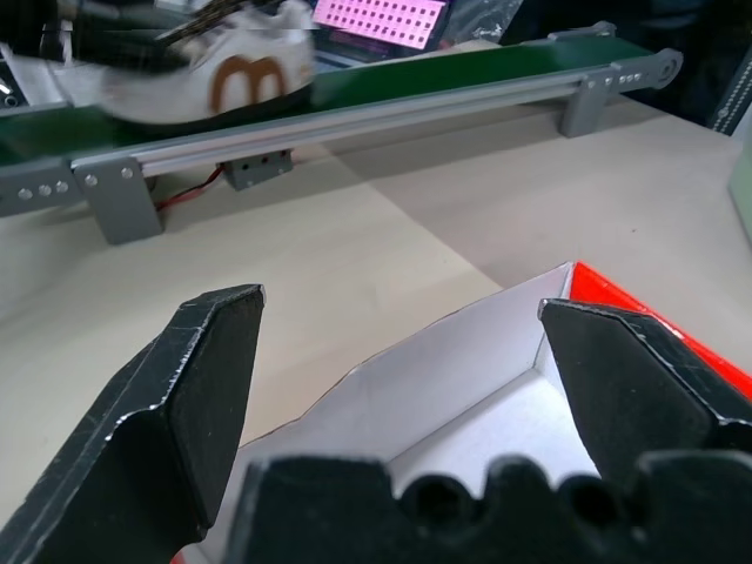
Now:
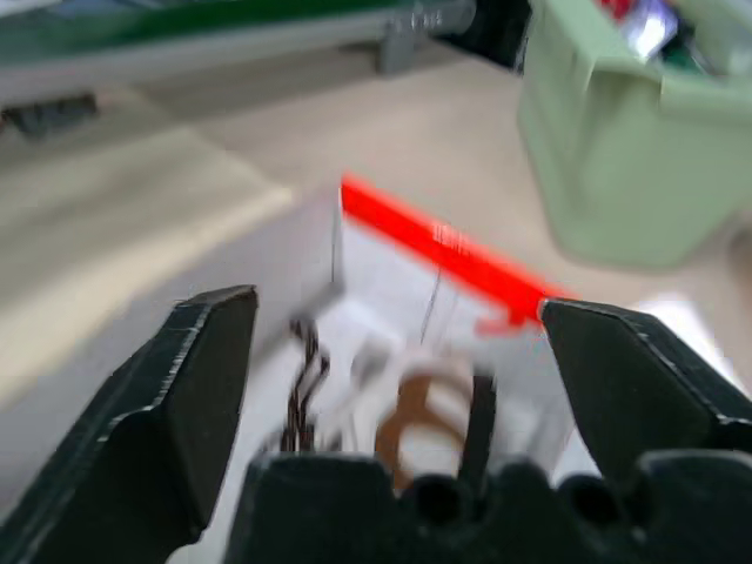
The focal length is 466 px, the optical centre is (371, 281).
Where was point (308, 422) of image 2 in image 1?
hidden
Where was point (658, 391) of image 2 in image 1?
on the gripper
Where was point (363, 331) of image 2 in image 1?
[562, 431]
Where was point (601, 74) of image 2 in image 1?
out of view
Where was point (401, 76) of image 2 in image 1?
[587, 135]
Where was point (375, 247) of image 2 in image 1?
hidden
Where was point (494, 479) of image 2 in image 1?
on the gripper
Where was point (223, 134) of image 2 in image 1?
[404, 190]
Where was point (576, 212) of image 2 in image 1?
out of view
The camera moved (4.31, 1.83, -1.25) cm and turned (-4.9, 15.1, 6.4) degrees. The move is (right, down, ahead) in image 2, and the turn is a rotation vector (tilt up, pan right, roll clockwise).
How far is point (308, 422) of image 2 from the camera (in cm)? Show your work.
In image 1: hidden, so can't triangulate
Estimated depth ≈ 22.9 cm
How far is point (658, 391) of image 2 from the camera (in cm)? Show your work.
In image 1: it moves with the camera, so can't triangulate
Estimated depth ≈ 6.7 cm
